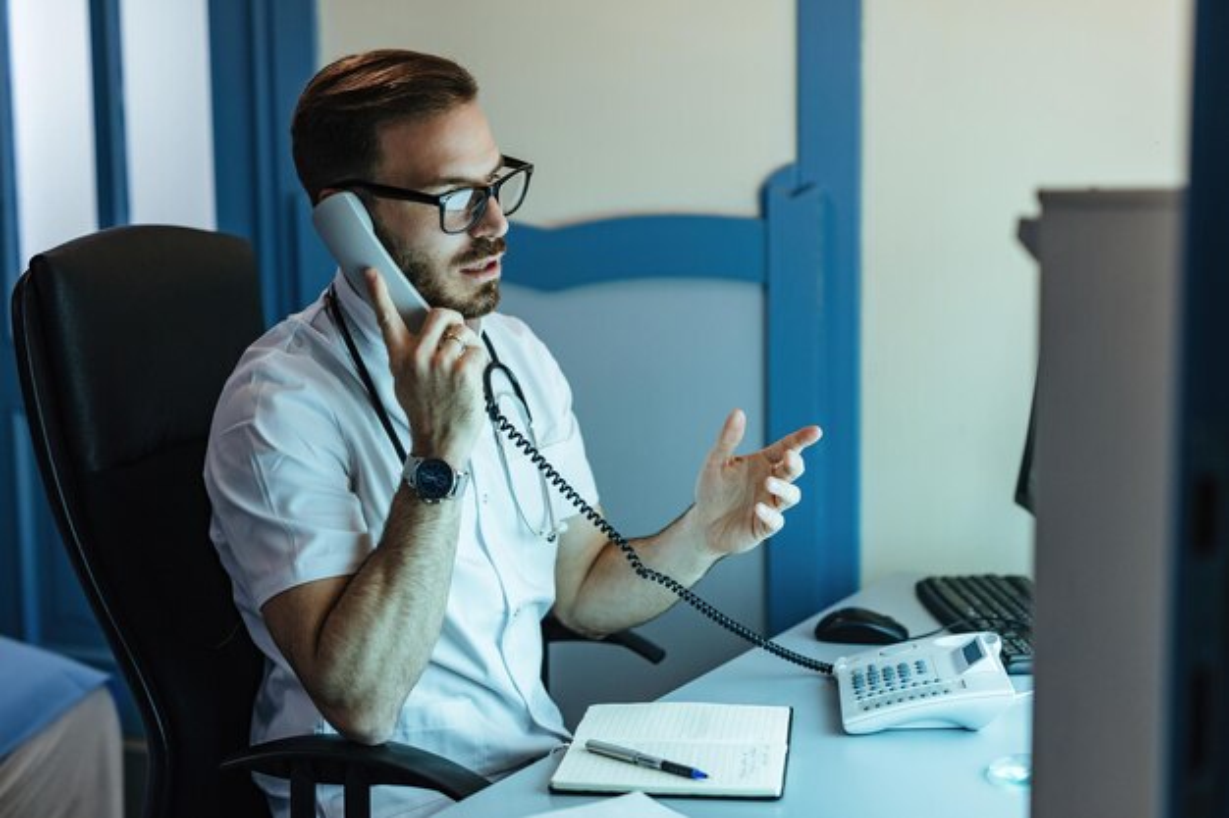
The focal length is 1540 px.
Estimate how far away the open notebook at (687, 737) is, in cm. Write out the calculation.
Edge pixels: (566, 748), (788, 756)
Actual size across the line of sight ≈ 19.9 cm
Size in the image = sqrt((788 - 566)^2 + (756 - 748)^2) = 222 px
Distance = focal length * actual size / size in the image = 1540 * 19.9 / 222 = 138.0 cm
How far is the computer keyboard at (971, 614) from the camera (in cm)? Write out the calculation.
Edge pixels: (914, 592), (1032, 592)
Actual size across the line of sight ≈ 14.3 cm
Size in the image = 1032 - 914 = 118 px
Distance = focal length * actual size / size in the image = 1540 * 14.3 / 118 = 186.6 cm
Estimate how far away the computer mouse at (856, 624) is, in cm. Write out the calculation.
Edge pixels: (813, 628), (909, 633)
Actual size across the line of sight ≈ 11.0 cm
Size in the image = sqrt((909 - 813)^2 + (633 - 628)^2) = 96 px
Distance = focal length * actual size / size in the image = 1540 * 11.0 / 96 = 176.5 cm
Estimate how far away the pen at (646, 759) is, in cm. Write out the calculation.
Edge pixels: (584, 744), (708, 777)
Actual size across the line of sight ≈ 11.2 cm
Size in the image = sqrt((708 - 584)^2 + (777 - 744)^2) = 128 px
Distance = focal length * actual size / size in the image = 1540 * 11.2 / 128 = 134.8 cm
